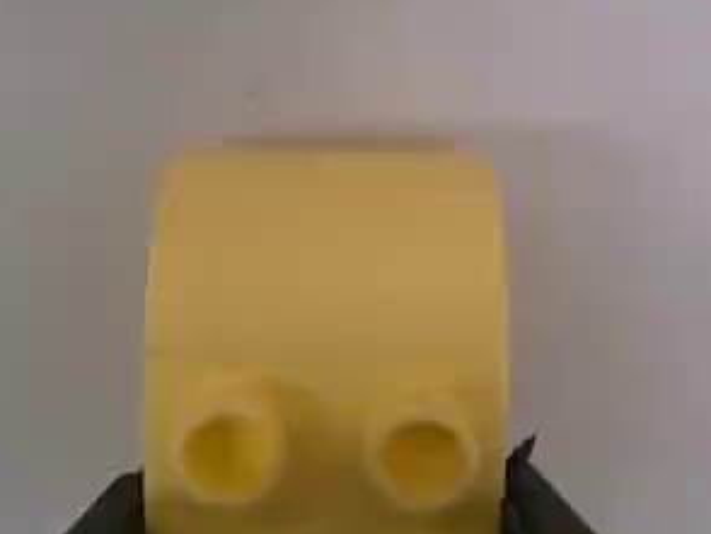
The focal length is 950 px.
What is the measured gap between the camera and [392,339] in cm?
8.4

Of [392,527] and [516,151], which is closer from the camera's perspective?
[392,527]

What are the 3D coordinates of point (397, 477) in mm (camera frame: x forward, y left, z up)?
(83, -4, -18)

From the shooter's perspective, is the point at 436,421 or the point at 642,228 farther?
the point at 642,228

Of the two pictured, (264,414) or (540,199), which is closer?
(264,414)

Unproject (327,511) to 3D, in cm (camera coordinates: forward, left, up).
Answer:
(8.4, 0.3, -2.1)

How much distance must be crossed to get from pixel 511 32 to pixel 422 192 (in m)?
0.02

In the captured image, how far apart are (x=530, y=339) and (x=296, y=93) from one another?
42mm

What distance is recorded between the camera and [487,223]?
8.9 cm

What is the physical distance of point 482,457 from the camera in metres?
0.08

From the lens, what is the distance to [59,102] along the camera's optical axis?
0.319ft

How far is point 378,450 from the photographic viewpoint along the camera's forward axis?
8.3 centimetres

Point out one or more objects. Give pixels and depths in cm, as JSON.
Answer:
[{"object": "yellow studded block", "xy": [330, 317], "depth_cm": 8.4}]

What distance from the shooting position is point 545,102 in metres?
0.11

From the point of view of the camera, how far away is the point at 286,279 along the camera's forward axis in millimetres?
85

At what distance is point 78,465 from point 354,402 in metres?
0.04

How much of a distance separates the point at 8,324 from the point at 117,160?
23mm

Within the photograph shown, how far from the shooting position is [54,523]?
4.52 inches
